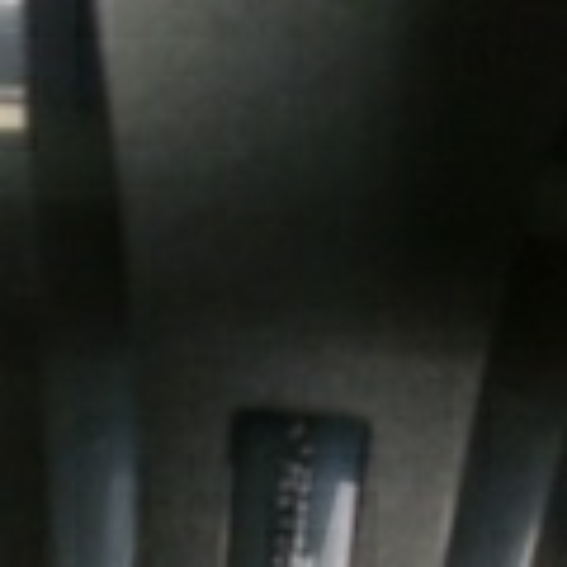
> Let me check the distance from the surface at (413, 503) to the surface at (125, 205). Measure in cm. Answer in a sentence.
A string stretched from the surface at (413, 503) to the surface at (125, 205) would measure 3.0 centimetres.
> Work out how far the surface at (214, 441) is from the camera's viewpoint. Measure in cm. Answer in a sentence.
The range from the camera to the surface at (214, 441) is 5.3 centimetres.
> Kindly provide the distance between the surface at (191, 243) and the surface at (252, 224). Measure in cm. Answer in a sentence.
The distance from the surface at (191, 243) to the surface at (252, 224) is 0.4 centimetres.
> Guess how far the surface at (252, 224) is from the lens. Measure in cm. Answer in a sentence.
The range from the camera to the surface at (252, 224) is 4.6 centimetres.
> I'd like the distance from the camera to the surface at (285, 59). Measure in cm. Tell me briefly.
The depth of the surface at (285, 59) is 4.2 centimetres.
> How far is the surface at (276, 446) from me, looking through this camera? Measure in cm. Answer in a sentence.
The distance between the lens and the surface at (276, 446) is 5.3 centimetres.
> I want to know how far the surface at (191, 243) is from the camera. Measure in cm. Answer in a sentence.
Judging by eye, the surface at (191, 243) is 4.7 centimetres from the camera.
